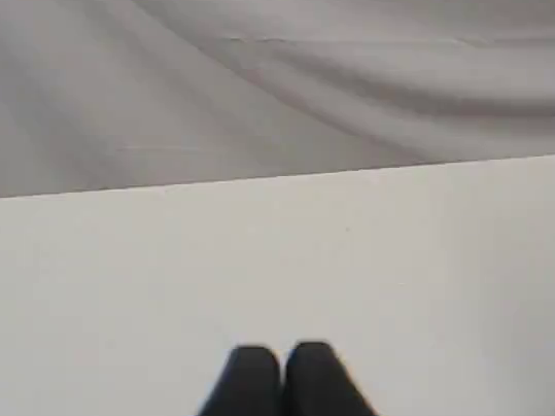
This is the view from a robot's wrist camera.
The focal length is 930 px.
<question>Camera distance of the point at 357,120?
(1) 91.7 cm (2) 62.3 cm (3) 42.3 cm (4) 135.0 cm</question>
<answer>4</answer>
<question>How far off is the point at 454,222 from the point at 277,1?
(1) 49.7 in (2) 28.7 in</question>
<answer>2</answer>
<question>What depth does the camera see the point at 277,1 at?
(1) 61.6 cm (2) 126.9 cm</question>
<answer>2</answer>
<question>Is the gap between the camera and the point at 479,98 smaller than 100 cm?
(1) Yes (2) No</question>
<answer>2</answer>
